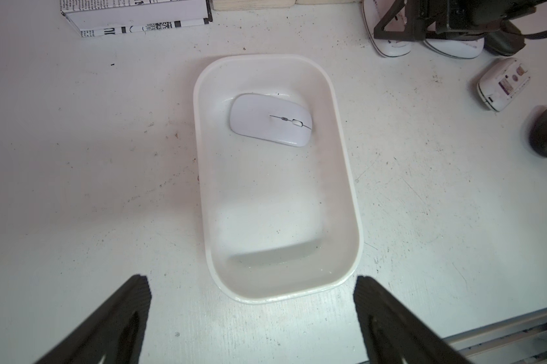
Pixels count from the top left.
In image terms, the vertical direction the white mouse near 271,120 must move to reach the storage box near 269,203 is down.
Side of the gripper the storage box near 269,203 is on (as seen in the image): right
In the image, the sideways direction away from the white mouse near 271,120 for the gripper is left.
